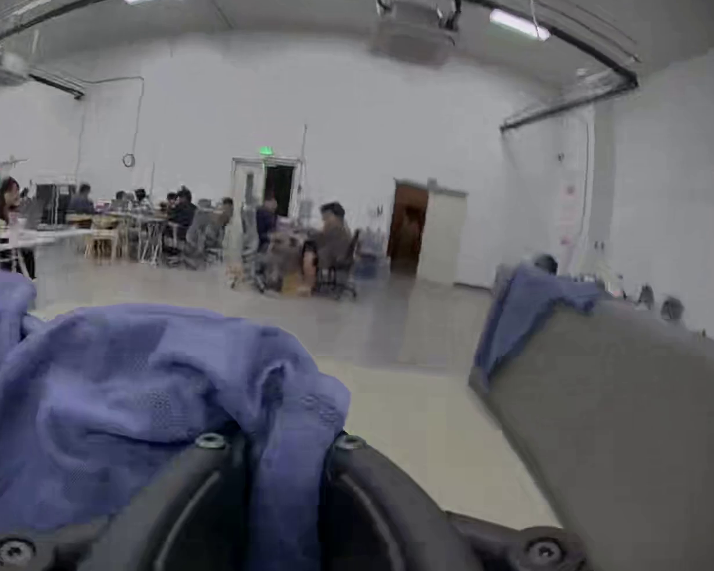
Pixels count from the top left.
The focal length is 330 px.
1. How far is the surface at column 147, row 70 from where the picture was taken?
Approximately 5.71 m.
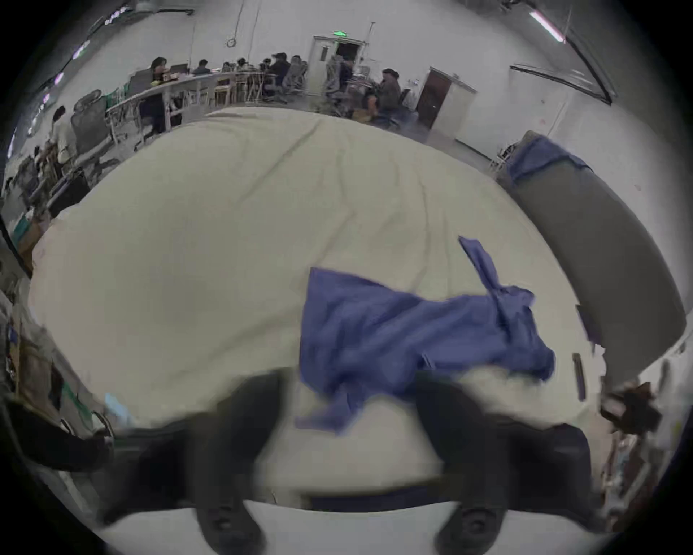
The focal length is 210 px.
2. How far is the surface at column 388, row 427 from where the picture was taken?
Approximately 0.19 m.
